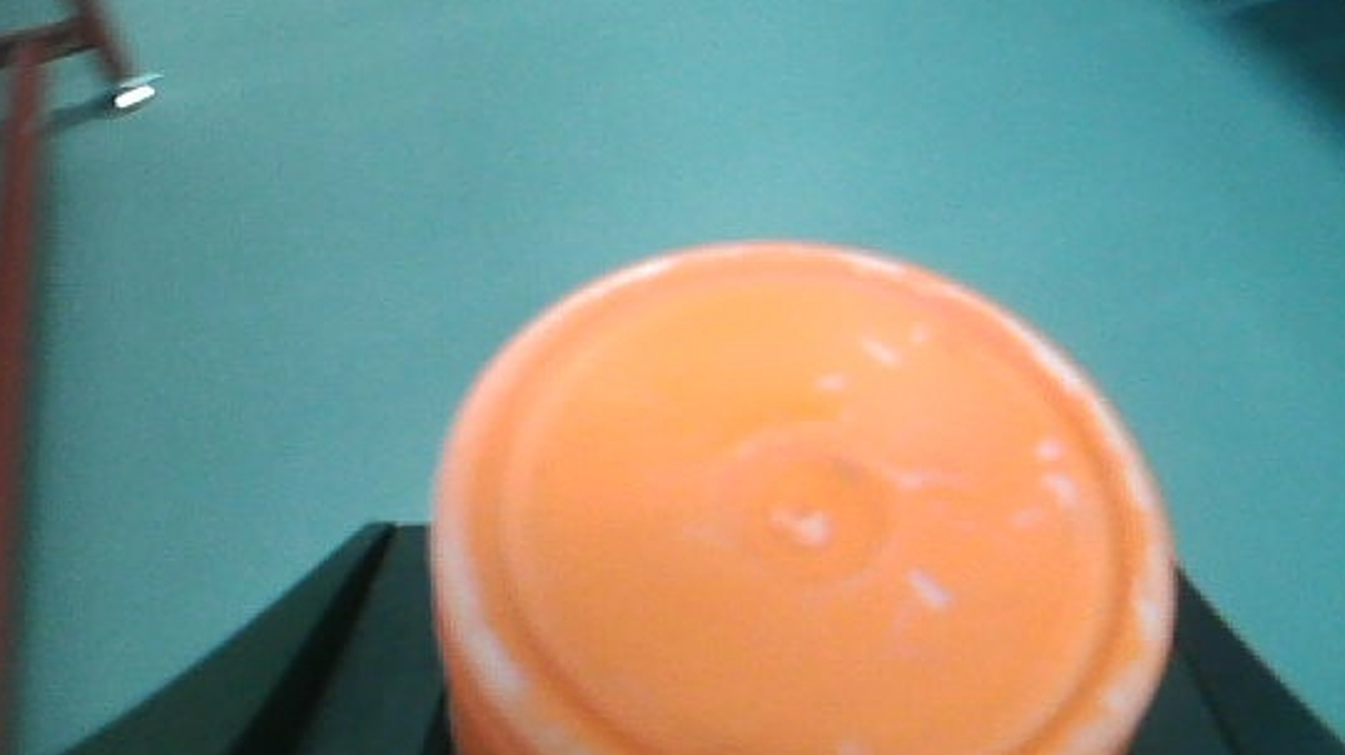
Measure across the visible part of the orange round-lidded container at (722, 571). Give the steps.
Actual size ~ 5.3 cm
Edges: (434, 571), (1171, 571)
Size in the image = 1171 - 434 = 737 px
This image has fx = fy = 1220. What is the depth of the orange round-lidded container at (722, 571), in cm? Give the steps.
Distance from the camera = focal length * actual size / size in the image = 1220 * 5.3 / 737 = 8.8 cm
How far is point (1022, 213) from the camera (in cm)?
167.8
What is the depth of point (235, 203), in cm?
178.4
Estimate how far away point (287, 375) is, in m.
1.532
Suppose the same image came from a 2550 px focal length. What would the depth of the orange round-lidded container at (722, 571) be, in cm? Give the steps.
Distance from the camera = focal length * actual size / size in the image = 2550 * 5.3 / 737 = 18.3 cm
